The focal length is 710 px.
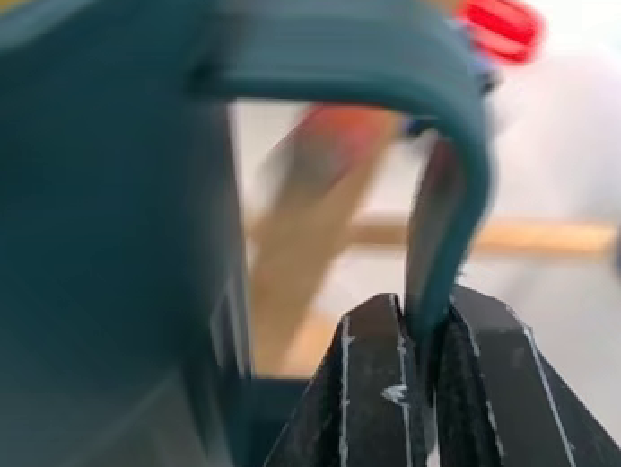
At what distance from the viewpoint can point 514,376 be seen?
0.072 m

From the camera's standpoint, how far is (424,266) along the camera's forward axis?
0.083 meters

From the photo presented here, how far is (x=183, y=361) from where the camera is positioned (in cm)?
8.8

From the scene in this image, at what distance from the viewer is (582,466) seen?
63 mm

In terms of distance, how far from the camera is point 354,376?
0.072 meters

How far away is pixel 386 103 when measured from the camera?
7.0 centimetres

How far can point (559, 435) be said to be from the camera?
0.066m

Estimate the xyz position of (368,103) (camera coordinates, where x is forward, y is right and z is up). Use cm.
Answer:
(7.0, 0.6, 1.3)

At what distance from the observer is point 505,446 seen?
0.064 metres

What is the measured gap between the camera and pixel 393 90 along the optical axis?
6.9 cm
